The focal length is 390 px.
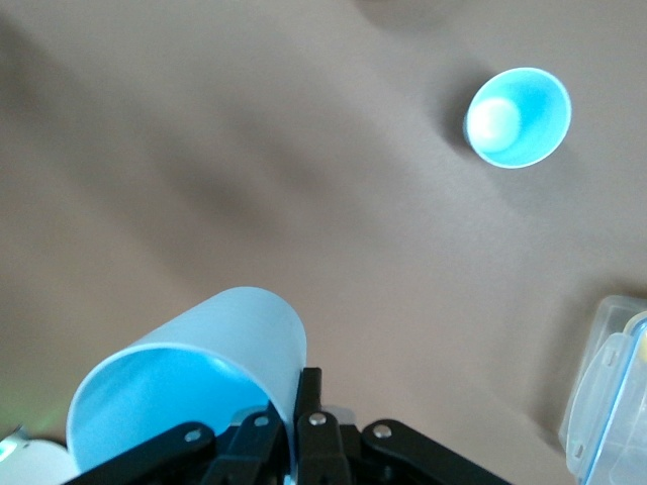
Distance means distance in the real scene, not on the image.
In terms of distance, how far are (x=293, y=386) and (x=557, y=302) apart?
1.258 ft

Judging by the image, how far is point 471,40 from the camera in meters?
0.37

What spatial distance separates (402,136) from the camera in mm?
406

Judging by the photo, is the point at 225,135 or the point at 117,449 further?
the point at 225,135

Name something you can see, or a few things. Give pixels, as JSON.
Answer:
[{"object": "cup", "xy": [203, 354]}]

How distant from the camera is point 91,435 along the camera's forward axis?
0.453 ft

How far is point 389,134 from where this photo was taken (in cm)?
40.7

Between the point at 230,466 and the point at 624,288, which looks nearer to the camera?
the point at 230,466

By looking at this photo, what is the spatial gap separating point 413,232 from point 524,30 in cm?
21.9

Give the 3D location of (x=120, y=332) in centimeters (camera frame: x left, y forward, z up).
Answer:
(27.4, 51.8, -11.9)

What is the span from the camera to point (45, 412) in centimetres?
57.1

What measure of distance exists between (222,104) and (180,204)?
0.415 feet

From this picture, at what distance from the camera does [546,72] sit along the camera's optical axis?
33.5 centimetres

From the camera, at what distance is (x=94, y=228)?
48.7 cm

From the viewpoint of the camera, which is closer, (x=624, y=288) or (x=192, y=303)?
(x=624, y=288)

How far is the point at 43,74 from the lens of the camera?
449mm

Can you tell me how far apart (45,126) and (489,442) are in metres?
0.66

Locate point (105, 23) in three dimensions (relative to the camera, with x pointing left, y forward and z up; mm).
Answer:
(242, 425, 242)
